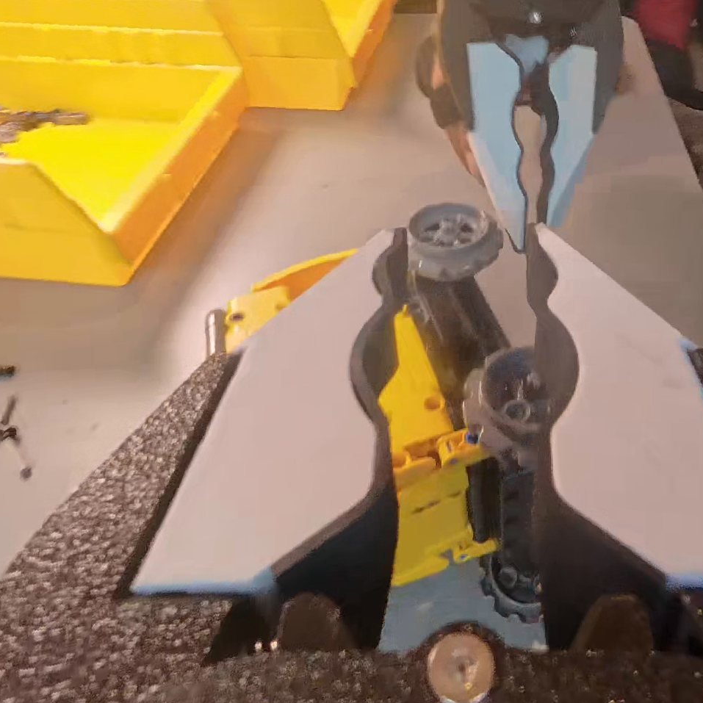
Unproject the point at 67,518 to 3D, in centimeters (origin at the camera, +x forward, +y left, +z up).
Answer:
(8.0, 3.1, -1.9)

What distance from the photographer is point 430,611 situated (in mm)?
254

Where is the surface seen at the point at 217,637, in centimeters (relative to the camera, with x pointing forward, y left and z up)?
(6.5, 1.2, -2.7)

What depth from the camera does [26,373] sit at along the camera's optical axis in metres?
0.376

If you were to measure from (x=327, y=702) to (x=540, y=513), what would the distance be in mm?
37

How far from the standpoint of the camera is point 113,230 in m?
0.362

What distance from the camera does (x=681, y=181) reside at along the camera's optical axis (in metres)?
0.390

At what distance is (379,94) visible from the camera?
0.524 m

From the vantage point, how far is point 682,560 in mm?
61

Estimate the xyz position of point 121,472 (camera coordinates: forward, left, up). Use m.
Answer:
(0.084, 0.027, -0.014)

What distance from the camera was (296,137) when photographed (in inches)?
19.52

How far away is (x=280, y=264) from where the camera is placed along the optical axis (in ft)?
1.313

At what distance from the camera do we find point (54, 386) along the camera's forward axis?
36.7 centimetres
